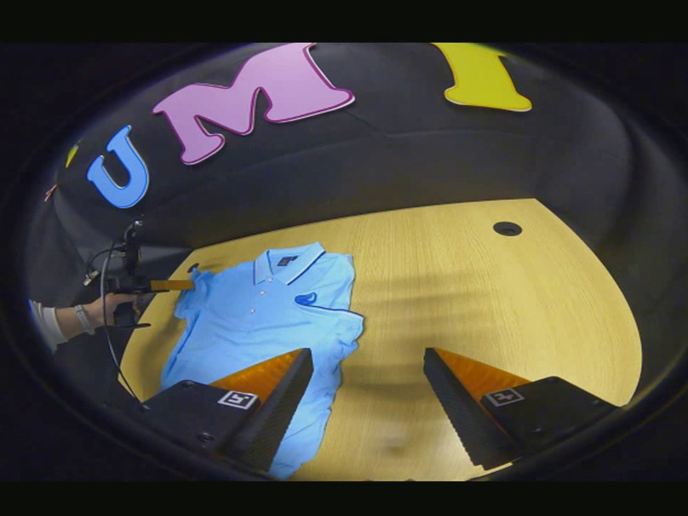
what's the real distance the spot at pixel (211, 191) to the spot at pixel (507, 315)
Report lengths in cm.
68.2 centimeters.

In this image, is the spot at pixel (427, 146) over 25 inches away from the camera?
No.

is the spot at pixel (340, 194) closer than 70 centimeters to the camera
Yes.

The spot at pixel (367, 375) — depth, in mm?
229 millimeters.

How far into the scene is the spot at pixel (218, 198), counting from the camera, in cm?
47.1 centimeters.

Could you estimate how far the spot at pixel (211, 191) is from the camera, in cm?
45.0 centimeters.

